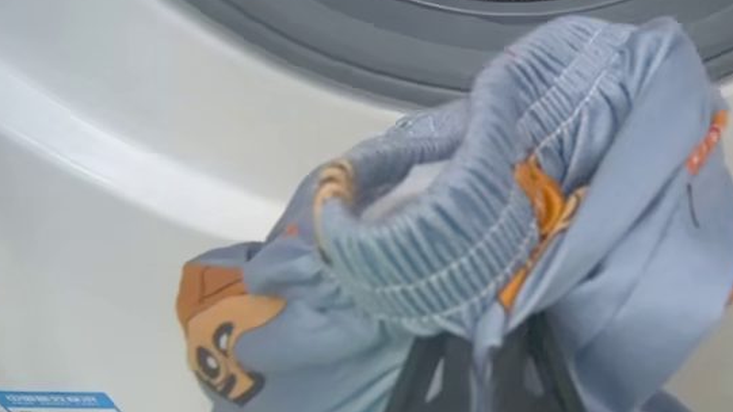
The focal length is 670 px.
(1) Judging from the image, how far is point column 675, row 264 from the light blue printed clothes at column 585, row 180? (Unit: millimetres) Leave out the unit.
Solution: 19
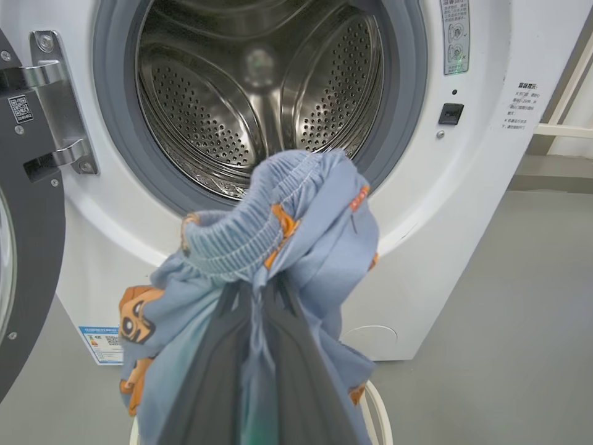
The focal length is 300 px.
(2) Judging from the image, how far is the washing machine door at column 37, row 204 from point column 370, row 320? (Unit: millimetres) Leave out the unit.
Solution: 435
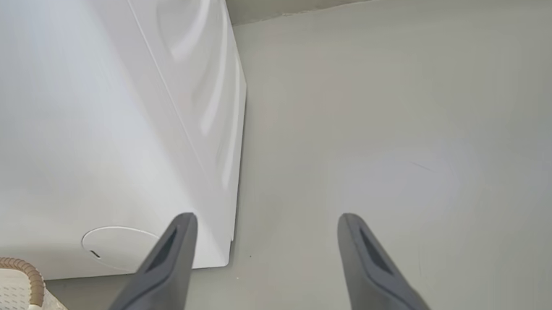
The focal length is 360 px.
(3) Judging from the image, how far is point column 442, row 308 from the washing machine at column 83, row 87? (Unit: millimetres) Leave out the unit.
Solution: 378
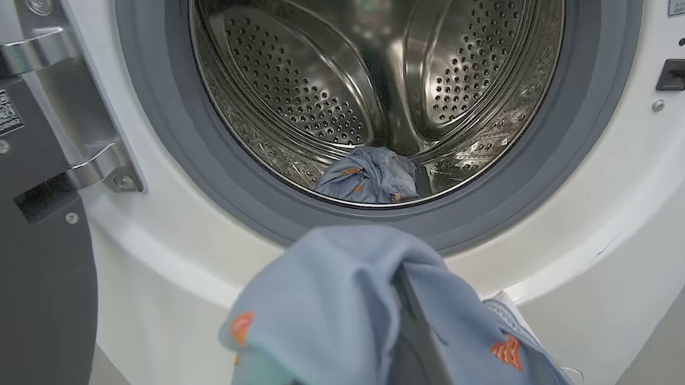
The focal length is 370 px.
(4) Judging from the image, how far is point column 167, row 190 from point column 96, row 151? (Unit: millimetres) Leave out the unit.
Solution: 49
